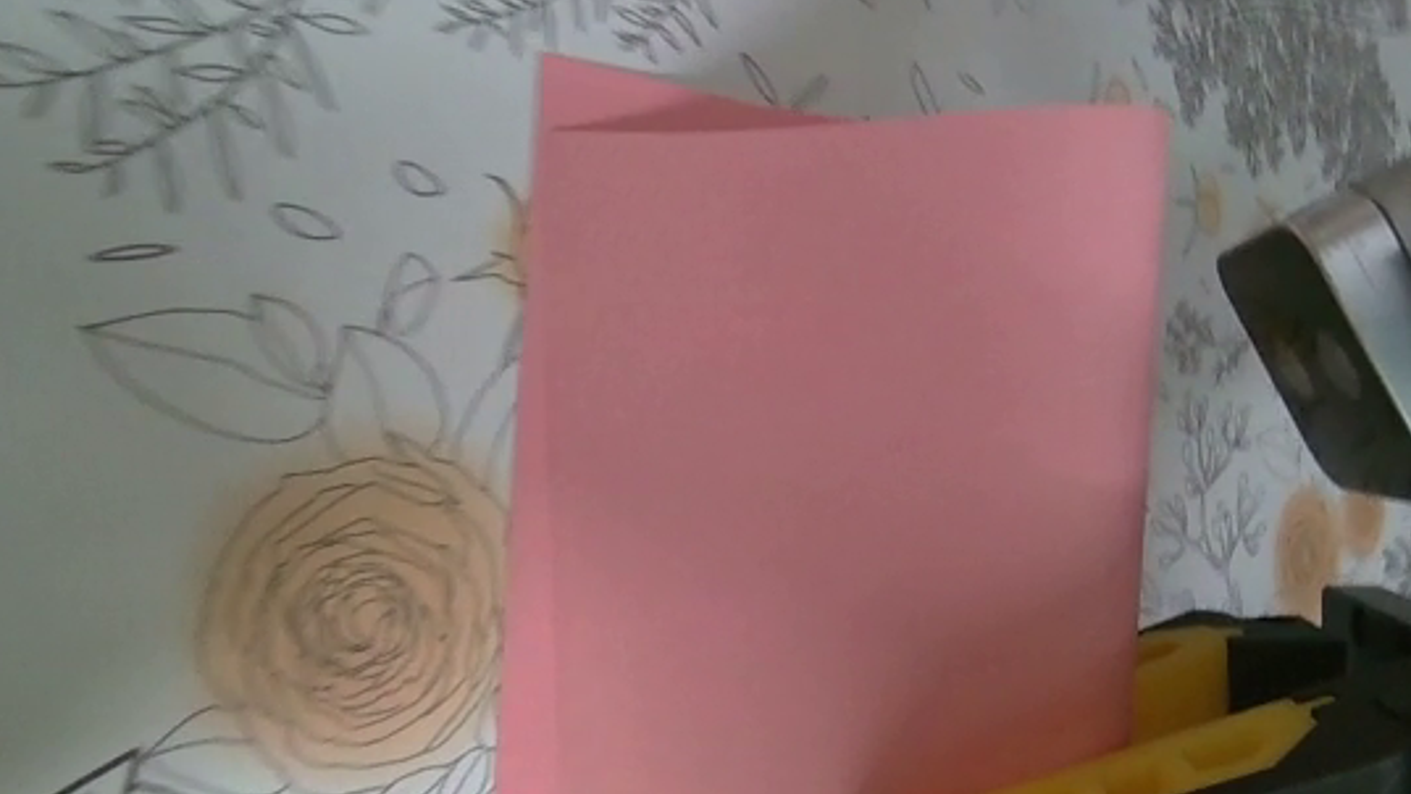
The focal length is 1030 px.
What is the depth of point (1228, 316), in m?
0.253
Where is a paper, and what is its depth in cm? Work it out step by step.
Pixel: (805, 592)
Opposite edges: (514, 579), (1133, 621)
Size in pixels = √((1133 − 514)² + (621 − 579)²) = 620 px
Physical size ≈ 8.7 cm
Depth = focal length × physical size / size in pixels = 1030 × 8.7 / 620 = 14.5 cm
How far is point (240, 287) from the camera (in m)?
0.116
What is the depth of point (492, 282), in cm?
13.5
